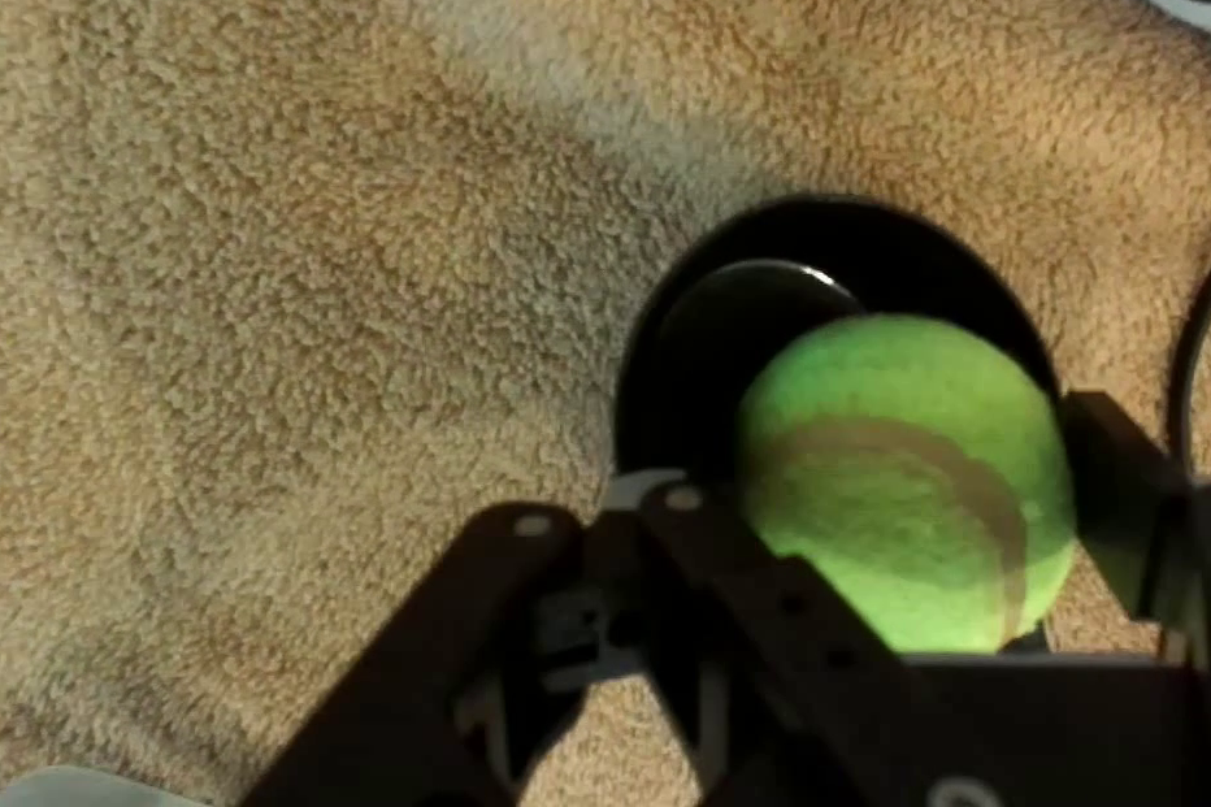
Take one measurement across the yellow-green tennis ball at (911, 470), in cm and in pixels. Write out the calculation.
True size ≈ 5.7 cm
Edge pixels: (775, 360), (1059, 590)
Apparent size = √((1059 - 775)² + (590 - 360)²) = 365 px
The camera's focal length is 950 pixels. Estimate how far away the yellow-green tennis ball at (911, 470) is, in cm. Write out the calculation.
Depth = focal length × true size / apparent size = 950 × 5.7 / 365 = 14.8 cm
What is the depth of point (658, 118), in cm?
19.5
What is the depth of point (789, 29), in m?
0.199
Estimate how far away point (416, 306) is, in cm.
18.8
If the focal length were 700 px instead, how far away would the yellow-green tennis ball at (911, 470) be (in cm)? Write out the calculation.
Depth = focal length × true size / apparent size = 700 × 5.7 / 365 = 10.9 cm
